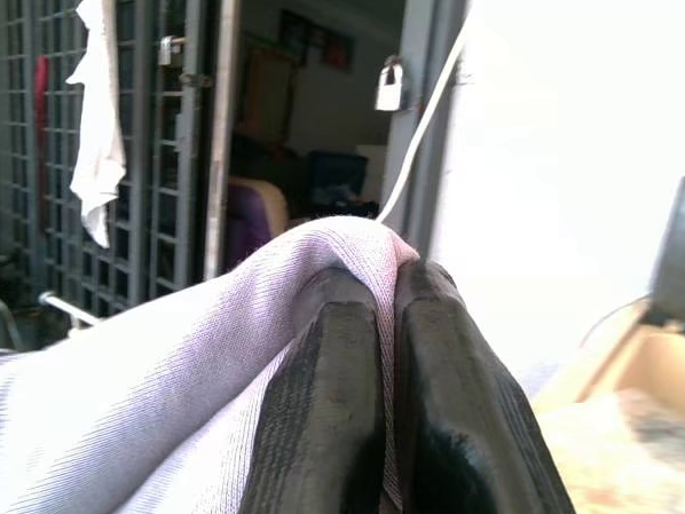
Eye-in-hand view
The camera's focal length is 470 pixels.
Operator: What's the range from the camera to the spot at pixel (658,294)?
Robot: The spot at pixel (658,294) sits about 50.6 centimeters away.
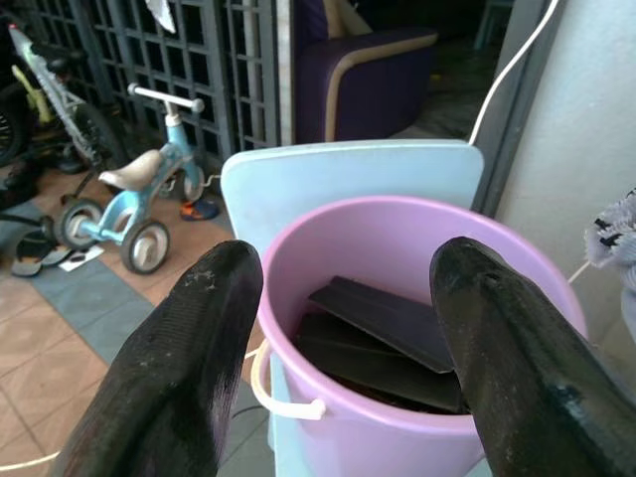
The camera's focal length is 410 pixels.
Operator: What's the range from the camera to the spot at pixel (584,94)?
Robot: The spot at pixel (584,94) sits about 78.2 centimeters away.
